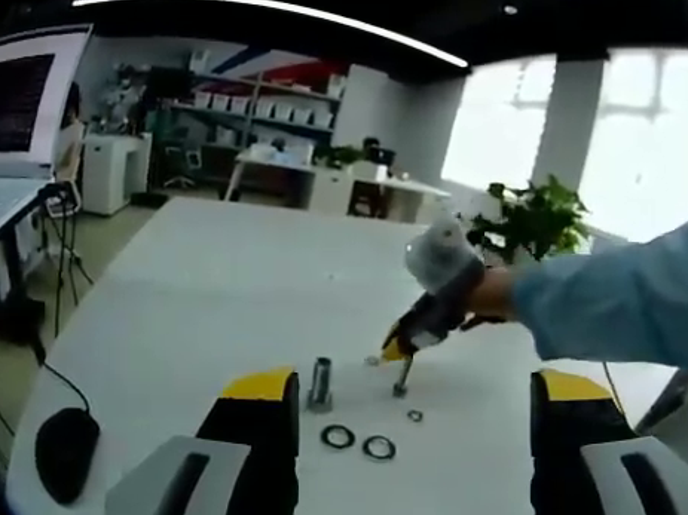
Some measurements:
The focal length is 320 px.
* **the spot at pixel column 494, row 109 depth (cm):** 349
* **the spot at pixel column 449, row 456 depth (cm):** 28
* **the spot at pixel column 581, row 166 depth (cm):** 218
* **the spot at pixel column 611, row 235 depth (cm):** 189
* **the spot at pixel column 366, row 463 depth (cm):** 27
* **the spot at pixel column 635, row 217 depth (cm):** 167
